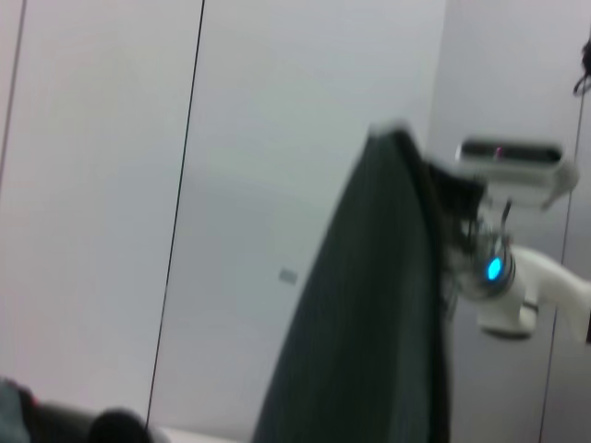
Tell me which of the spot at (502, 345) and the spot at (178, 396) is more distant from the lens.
The spot at (502, 345)
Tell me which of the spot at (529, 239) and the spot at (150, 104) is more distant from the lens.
The spot at (529, 239)
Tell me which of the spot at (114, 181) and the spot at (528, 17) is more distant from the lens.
The spot at (528, 17)
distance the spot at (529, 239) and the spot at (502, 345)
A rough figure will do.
Around 0.28 metres
